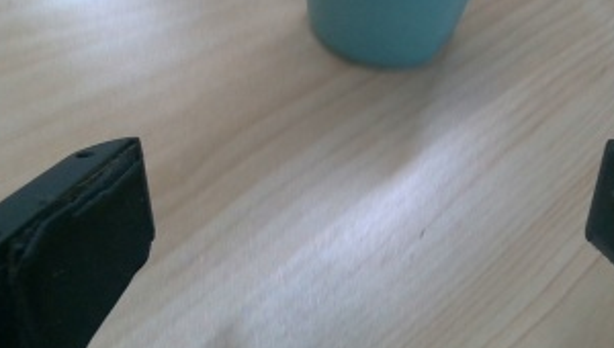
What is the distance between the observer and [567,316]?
137 mm

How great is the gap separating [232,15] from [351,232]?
0.13 metres

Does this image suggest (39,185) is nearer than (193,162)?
Yes

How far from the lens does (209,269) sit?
14.7cm

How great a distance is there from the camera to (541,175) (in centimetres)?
16.6

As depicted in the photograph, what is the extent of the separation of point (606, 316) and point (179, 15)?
215 mm

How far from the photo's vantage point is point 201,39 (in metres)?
0.21

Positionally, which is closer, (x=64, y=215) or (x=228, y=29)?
(x=64, y=215)

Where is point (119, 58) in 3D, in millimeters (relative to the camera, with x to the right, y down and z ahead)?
(-82, -51, 199)

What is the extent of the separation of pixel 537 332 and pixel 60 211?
13.5cm

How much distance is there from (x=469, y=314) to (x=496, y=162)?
6.2 cm

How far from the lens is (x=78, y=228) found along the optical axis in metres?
0.07

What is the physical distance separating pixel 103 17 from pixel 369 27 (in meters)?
0.13

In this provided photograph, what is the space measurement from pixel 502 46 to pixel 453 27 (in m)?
0.03

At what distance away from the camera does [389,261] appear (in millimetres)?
148

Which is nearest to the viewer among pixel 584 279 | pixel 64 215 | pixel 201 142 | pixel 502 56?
pixel 64 215

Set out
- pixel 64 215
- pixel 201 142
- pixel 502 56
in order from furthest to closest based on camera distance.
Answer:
pixel 502 56, pixel 201 142, pixel 64 215

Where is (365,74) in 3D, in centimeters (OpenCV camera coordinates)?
(2.6, -4.4, 19.5)

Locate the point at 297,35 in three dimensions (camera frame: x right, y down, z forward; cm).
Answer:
(-0.4, -6.5, 20.8)

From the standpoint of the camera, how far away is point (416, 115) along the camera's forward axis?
18.2 centimetres

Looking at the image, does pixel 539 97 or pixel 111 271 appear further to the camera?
pixel 539 97

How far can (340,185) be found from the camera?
16.4 centimetres

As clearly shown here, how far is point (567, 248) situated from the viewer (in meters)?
0.15
